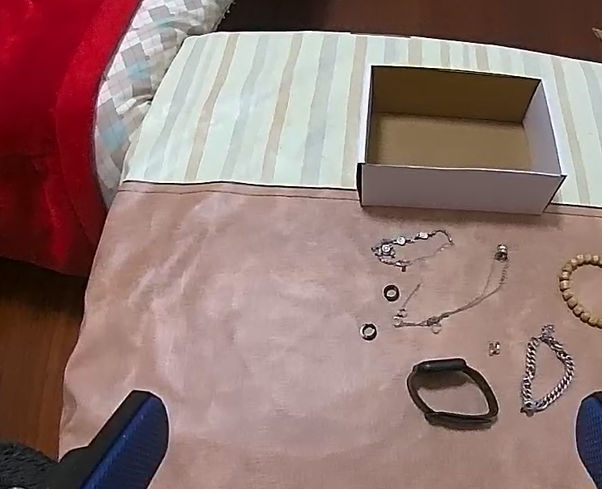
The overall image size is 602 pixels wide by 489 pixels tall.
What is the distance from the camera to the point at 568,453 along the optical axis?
0.34 m

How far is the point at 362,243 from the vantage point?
17.57 inches

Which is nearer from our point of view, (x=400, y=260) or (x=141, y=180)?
(x=400, y=260)

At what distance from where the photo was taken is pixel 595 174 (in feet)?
1.48

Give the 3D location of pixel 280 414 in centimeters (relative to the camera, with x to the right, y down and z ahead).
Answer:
(-1.9, 13.7, 38.6)

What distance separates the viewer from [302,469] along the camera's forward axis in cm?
36.4

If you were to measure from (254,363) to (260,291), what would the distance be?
2.55 inches

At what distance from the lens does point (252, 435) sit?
38.0 cm

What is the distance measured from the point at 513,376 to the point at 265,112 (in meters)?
0.36

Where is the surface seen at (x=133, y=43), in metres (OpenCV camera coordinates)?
(-0.214, -0.247, 0.558)

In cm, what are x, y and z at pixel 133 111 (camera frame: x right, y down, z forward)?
(-19.8, -15.3, 54.2)

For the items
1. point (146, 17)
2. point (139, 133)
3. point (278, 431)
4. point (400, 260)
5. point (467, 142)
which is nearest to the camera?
point (278, 431)

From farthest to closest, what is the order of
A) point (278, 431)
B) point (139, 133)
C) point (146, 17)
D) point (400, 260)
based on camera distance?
point (146, 17) → point (139, 133) → point (400, 260) → point (278, 431)

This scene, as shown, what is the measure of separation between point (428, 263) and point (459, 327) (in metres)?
0.07

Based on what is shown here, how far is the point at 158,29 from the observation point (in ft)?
1.91

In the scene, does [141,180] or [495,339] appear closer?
[495,339]

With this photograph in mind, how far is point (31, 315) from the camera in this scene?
94.5 cm

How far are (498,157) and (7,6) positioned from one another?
74.5 cm

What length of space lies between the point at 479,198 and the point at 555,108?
181 millimetres

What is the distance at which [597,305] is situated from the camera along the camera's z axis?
392 millimetres

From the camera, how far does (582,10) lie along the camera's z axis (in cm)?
119.6

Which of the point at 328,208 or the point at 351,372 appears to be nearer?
the point at 351,372

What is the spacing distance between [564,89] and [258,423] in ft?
1.61
